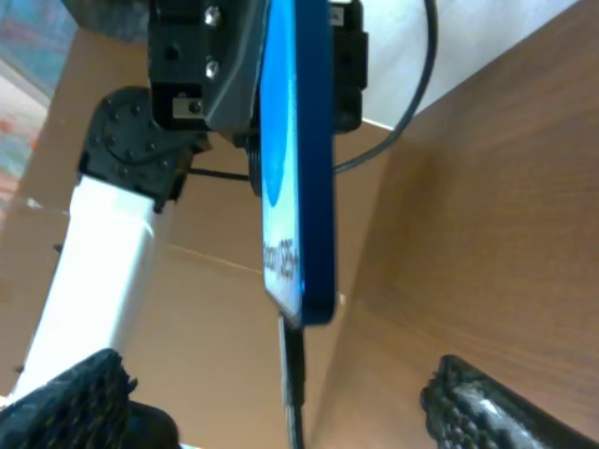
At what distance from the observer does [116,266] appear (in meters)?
0.271

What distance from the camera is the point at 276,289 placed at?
0.368 ft

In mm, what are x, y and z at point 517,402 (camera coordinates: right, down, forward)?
(37, 30, 70)

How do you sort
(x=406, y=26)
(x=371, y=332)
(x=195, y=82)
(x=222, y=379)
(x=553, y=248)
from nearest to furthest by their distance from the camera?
(x=195, y=82), (x=553, y=248), (x=406, y=26), (x=371, y=332), (x=222, y=379)

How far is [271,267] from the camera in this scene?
0.121 m

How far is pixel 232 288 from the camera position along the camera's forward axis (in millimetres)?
888

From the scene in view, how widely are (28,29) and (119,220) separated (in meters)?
2.527

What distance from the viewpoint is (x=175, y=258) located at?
87.7 centimetres

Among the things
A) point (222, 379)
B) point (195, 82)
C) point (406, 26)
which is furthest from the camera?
point (222, 379)

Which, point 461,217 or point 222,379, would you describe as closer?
point 461,217

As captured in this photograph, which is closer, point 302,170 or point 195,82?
point 302,170

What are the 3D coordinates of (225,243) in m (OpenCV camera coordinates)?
(-0.165, 0.043, 0.891)

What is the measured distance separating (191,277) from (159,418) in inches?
21.67

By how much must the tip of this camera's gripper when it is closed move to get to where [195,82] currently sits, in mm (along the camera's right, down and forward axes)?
(-43, -99, 86)

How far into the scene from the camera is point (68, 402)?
2.72 inches

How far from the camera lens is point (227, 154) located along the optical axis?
87.8 cm

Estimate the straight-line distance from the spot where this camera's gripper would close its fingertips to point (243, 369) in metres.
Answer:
0.848

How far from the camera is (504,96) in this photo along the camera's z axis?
21.93 inches

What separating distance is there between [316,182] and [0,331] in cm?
100.7

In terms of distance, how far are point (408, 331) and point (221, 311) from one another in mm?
429

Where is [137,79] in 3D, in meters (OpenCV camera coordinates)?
(-0.373, -0.335, 0.913)

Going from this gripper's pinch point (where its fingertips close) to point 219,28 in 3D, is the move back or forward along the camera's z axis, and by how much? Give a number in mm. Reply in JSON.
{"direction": "forward", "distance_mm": 59}

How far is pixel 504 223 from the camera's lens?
0.476 meters

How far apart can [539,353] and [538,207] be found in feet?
0.489

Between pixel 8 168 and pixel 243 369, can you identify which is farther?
pixel 8 168

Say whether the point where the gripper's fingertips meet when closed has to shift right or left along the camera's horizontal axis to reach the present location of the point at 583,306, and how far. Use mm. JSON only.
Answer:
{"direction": "right", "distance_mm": 240}

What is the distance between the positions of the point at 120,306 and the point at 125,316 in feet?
0.038
